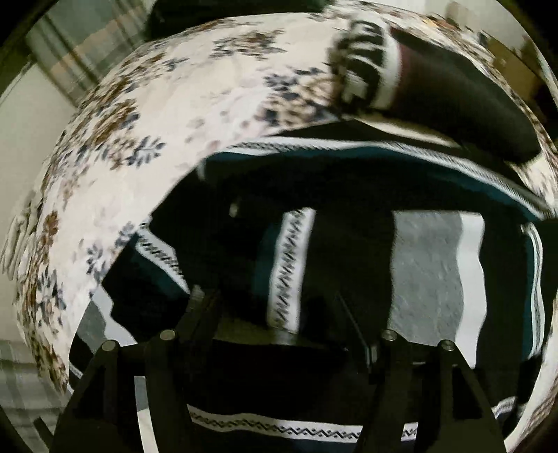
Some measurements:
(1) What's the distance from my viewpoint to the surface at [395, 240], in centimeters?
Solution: The surface at [395, 240] sits about 13.1cm away.
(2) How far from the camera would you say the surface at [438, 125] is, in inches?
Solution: Around 6.0in.
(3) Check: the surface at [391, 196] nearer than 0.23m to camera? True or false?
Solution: True
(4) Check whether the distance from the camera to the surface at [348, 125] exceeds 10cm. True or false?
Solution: True
